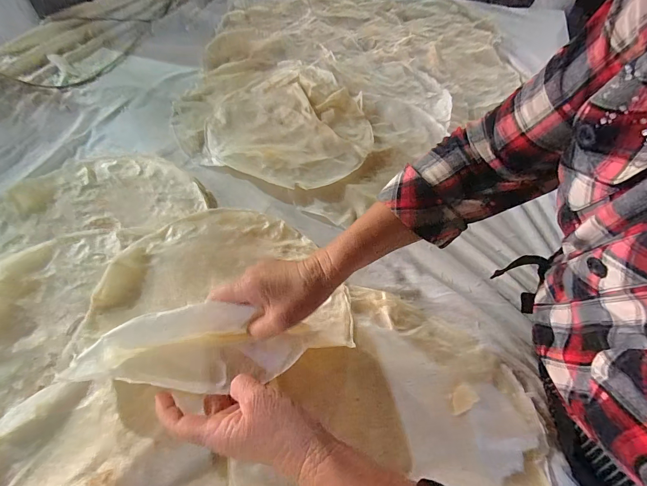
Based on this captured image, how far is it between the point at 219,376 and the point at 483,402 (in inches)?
12.22

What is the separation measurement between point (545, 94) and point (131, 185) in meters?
0.599

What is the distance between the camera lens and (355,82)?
0.706 metres

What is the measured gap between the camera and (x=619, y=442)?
187 mm

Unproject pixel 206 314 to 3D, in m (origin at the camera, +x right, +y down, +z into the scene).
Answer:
(-0.114, 0.069, 0.311)

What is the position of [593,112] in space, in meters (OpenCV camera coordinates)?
(0.174, -0.084, 0.207)

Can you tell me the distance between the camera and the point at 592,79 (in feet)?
0.722

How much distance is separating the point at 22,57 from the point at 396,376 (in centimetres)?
100.1

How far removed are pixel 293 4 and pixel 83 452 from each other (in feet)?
3.821

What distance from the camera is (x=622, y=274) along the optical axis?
0.197 metres

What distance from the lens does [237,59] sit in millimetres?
759

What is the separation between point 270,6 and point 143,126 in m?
0.628

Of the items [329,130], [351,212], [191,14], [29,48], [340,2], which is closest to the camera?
[351,212]

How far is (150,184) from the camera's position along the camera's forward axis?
1.861ft

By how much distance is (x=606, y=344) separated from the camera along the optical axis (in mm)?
215

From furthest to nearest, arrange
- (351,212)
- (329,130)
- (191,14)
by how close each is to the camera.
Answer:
(191,14) > (329,130) > (351,212)

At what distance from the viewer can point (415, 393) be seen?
0.398 m

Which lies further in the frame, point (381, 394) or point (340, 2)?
point (340, 2)

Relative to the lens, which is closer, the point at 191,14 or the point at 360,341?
the point at 360,341

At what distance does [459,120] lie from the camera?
2.247 ft

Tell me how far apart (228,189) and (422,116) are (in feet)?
1.385

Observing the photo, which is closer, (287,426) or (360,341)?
(287,426)

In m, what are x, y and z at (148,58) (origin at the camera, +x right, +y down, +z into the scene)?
(-0.432, -0.457, 0.792)
